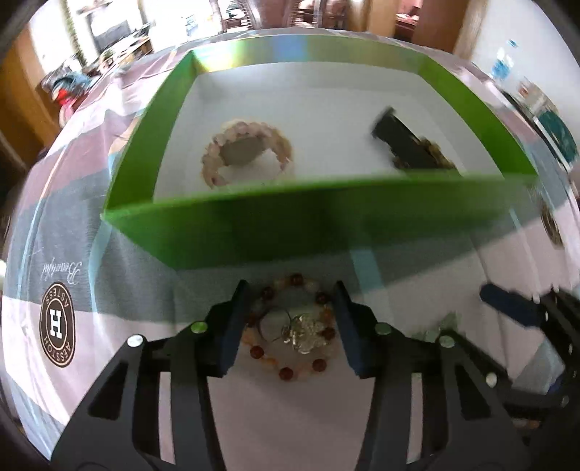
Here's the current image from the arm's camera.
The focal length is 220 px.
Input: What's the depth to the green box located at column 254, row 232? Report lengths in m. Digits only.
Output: 0.095
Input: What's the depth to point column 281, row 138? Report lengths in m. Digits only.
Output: 0.138
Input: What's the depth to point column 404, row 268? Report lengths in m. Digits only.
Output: 0.133
